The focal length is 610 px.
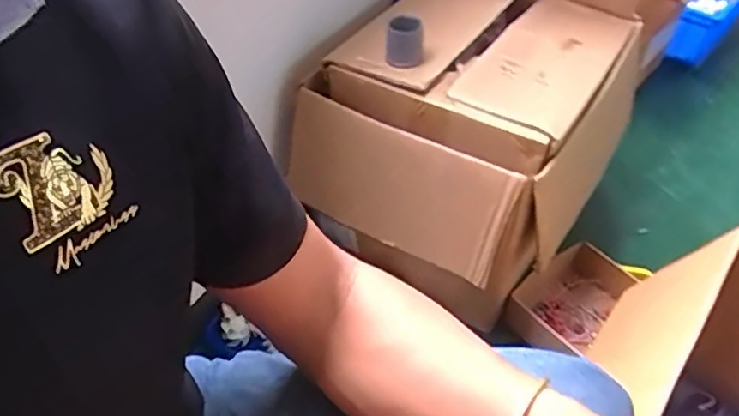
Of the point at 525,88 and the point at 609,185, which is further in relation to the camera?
the point at 609,185

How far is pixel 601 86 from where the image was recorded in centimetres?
86.8

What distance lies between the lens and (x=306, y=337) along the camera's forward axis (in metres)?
0.388

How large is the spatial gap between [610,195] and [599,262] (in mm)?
252

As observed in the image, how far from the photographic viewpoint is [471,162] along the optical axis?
2.588 ft

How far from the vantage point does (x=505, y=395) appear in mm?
369

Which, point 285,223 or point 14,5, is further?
point 285,223

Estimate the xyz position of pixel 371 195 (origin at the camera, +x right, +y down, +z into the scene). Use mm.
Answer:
(3, -16, 829)

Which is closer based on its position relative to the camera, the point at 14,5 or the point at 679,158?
the point at 14,5

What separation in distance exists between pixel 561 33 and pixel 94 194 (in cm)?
86.4

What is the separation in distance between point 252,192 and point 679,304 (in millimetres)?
632

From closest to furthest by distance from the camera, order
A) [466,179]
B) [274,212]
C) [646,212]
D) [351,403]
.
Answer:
[274,212], [351,403], [466,179], [646,212]

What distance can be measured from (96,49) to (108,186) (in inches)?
2.03

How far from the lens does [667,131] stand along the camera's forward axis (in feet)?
4.597

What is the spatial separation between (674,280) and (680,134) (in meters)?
0.751

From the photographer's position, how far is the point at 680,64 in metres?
1.548

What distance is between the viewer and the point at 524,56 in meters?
0.905

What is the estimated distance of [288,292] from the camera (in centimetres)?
38.3

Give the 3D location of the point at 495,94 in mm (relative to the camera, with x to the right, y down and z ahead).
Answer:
(169, -152, 824)

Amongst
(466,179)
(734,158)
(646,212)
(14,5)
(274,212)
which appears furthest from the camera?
(734,158)

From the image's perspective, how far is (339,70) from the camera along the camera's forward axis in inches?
33.77

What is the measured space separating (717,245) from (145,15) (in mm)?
685

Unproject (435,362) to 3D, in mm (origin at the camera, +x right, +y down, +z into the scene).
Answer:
(42, 97, 383)
